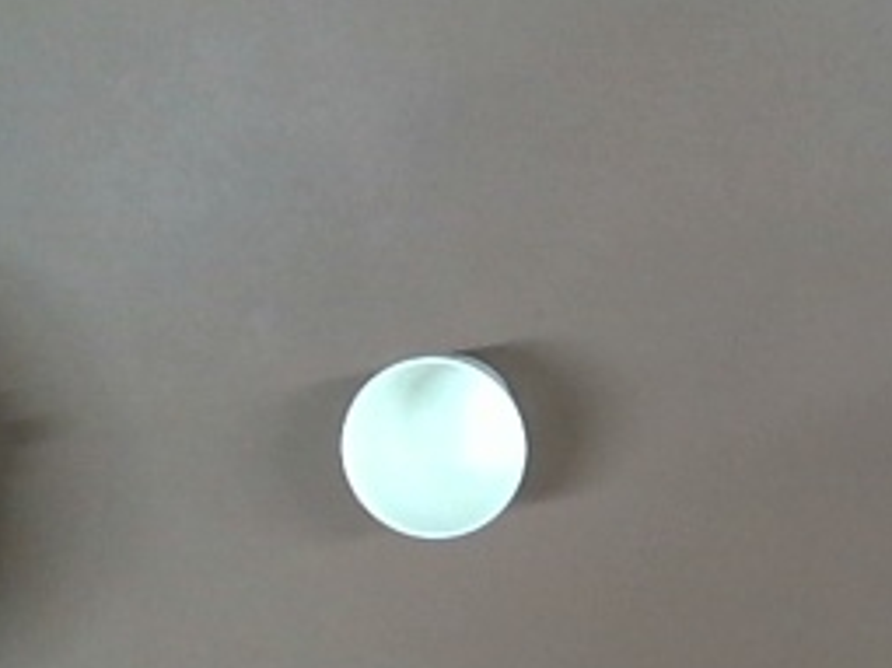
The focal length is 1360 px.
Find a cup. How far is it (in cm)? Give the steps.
Location: (432, 449)
Opposite edges: (341, 447), (529, 447)
Span in pixels = 529 − 341 = 188 px
True span ≈ 7.8 cm
Depth = focal length × true span ÷ span in pixels = 1360 × 7.8 ÷ 188 = 56.4 cm
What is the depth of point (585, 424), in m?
0.647
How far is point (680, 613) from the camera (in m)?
0.661
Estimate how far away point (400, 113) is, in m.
0.626
